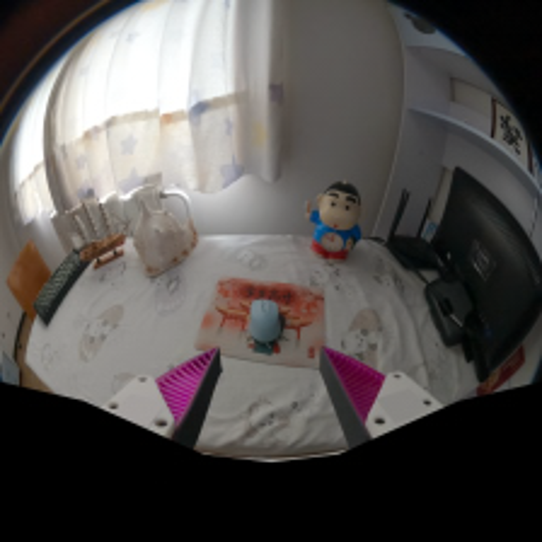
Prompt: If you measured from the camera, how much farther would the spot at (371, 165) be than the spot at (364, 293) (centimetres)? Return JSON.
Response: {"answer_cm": 15.6}

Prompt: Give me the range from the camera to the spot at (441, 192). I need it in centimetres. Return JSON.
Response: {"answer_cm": 67.1}

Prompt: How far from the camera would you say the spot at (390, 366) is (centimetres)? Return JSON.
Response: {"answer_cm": 37.0}

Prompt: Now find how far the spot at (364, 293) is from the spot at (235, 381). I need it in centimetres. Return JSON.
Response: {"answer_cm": 37.8}

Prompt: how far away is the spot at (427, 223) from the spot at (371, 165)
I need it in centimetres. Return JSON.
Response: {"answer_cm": 38.7}

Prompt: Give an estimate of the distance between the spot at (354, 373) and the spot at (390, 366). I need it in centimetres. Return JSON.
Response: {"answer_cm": 36.9}

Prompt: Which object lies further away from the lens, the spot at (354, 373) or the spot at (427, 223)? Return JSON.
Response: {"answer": "spot at (427, 223)"}

